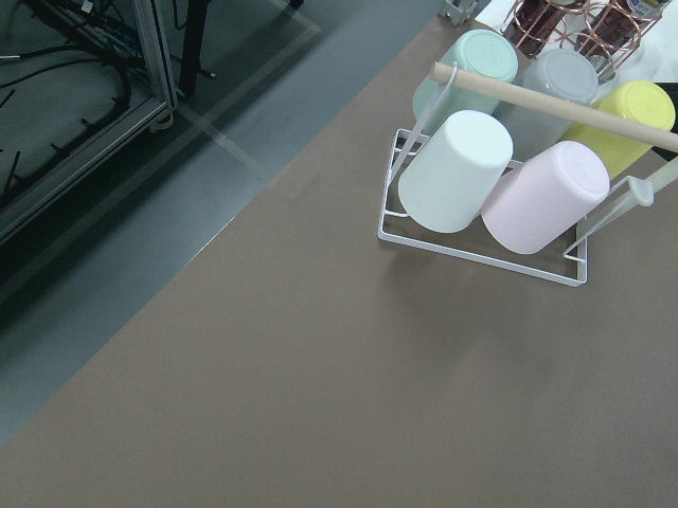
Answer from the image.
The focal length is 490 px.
Tell me the distance between the camera and the spot at pixel x=141, y=142. 1.42 m
Work out how far the spot at pixel x=156, y=209 is from the camera's viewpoint. 1.35 m
the spot at pixel x=278, y=298 further than 0.2 m from cam
(yes/no) Yes
Can you measure the spot at pixel x=141, y=142 to the spot at pixel x=143, y=87? 0.16 m
camera to the spot at pixel x=207, y=173 distance pls 1.42 m
Of the spot at pixel x=143, y=87 and the spot at pixel x=527, y=291, which sits deeper in the scene? The spot at pixel x=143, y=87
Depth to the spot at pixel x=128, y=271, please. 1.28 m
Distance, the spot at pixel x=278, y=298 to the spot at pixel x=527, y=291? 0.26 m
